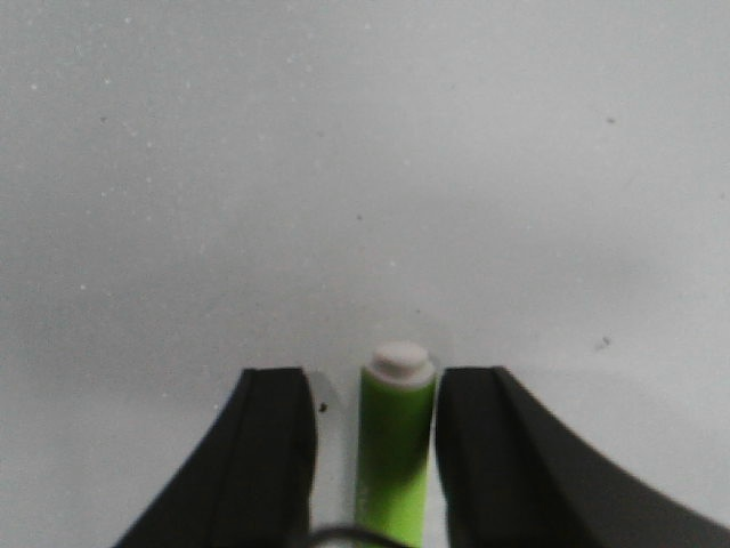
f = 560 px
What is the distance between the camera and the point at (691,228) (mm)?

123 millimetres or so.

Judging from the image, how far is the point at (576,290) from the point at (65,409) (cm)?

roughly 11.6 centimetres

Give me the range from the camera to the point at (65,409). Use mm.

I'd estimate 126 millimetres.

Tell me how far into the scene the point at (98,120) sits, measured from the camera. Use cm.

Depth: 11.3 centimetres.

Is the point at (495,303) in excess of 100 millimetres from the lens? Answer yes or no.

Yes

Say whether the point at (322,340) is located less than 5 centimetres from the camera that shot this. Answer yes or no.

No

